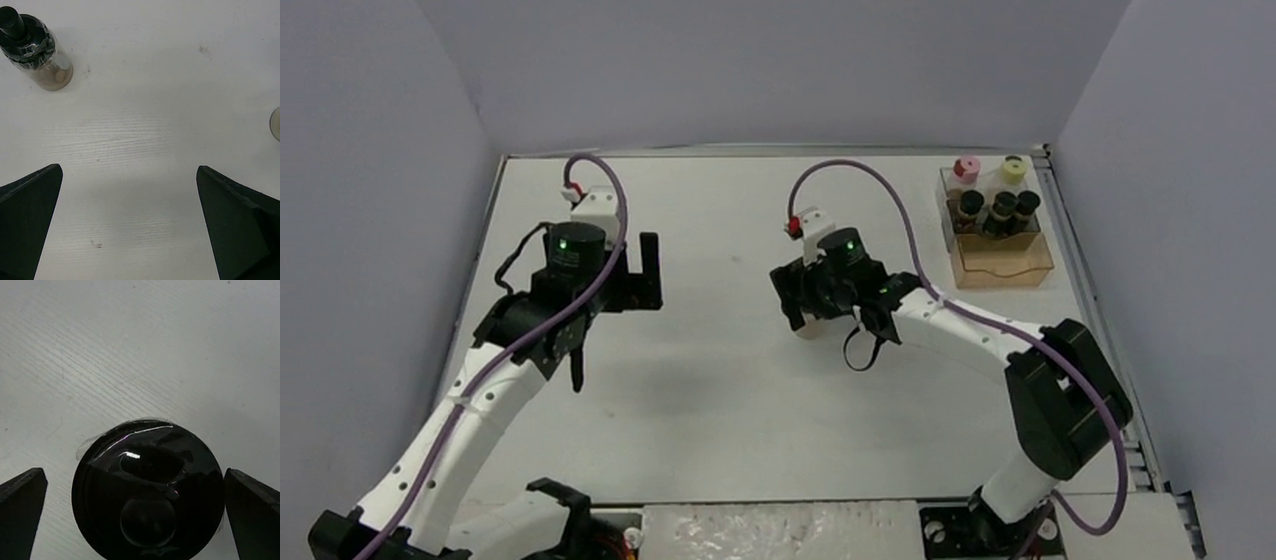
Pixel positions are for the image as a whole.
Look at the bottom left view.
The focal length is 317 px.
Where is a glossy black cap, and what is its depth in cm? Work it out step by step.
Location: (147, 494)
Edge pixels: (72, 495), (224, 495)
Apparent size = 224 - 72 = 152 px
True size ≈ 6.1 cm
Distance from the camera = focal length · true size / apparent size = 317 · 6.1 / 152 = 12.7 cm
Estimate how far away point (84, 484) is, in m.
0.125
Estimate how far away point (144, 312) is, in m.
0.232
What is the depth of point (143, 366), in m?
0.232
